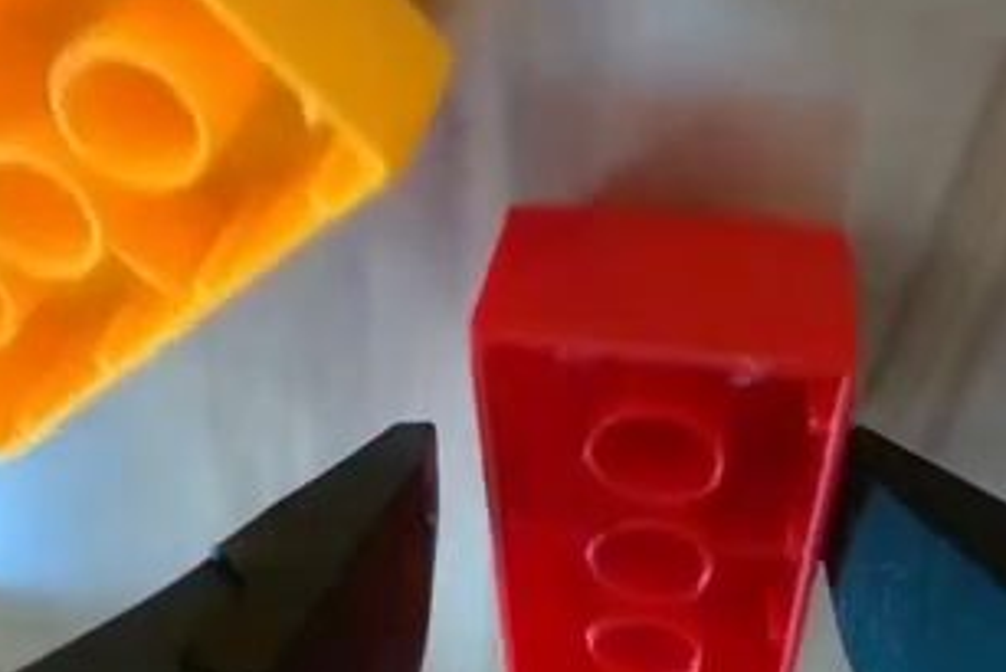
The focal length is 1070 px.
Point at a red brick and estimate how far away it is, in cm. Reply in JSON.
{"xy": [657, 499], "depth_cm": 9.6}
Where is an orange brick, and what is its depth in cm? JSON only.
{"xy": [99, 106], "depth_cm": 8.1}
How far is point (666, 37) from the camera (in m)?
0.09
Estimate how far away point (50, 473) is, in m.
0.15
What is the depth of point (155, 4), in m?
0.08
